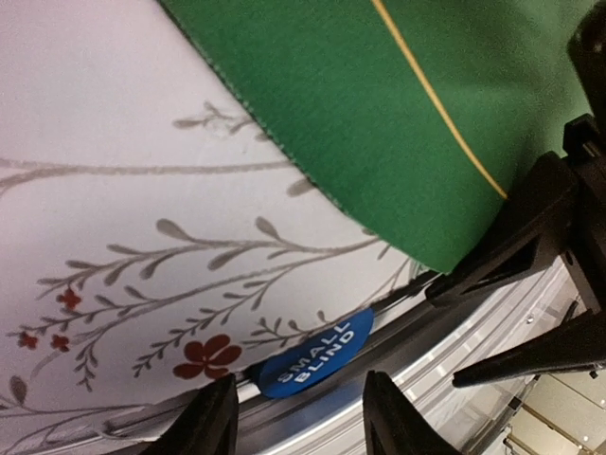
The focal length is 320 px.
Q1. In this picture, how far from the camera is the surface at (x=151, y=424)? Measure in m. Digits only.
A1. 0.086

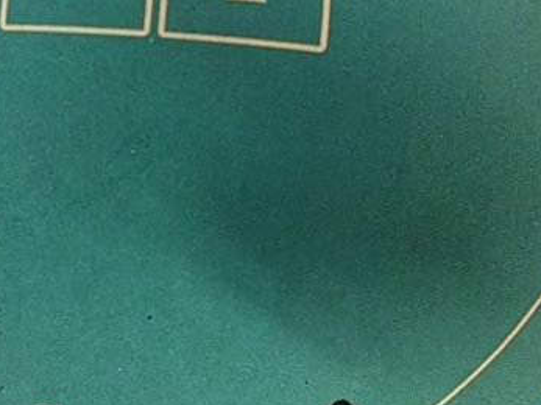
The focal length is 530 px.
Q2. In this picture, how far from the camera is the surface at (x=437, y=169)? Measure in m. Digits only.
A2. 0.139

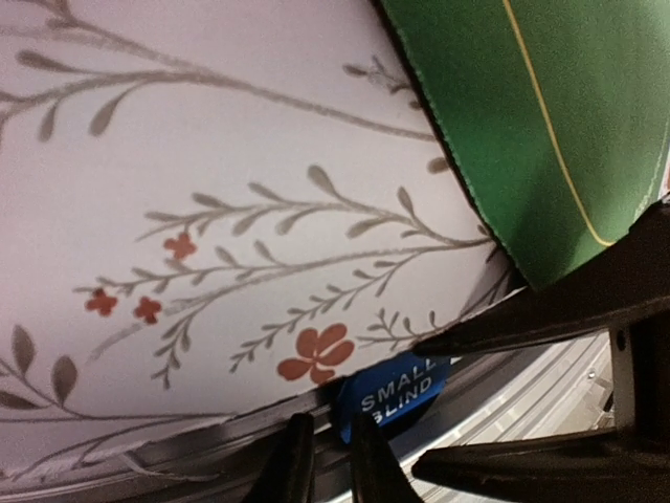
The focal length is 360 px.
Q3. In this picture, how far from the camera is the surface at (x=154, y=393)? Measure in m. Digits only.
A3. 0.049

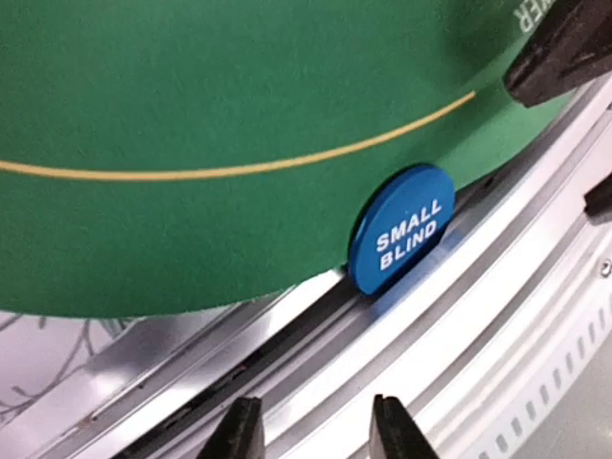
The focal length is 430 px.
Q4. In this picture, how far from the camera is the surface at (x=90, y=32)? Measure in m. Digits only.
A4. 0.087

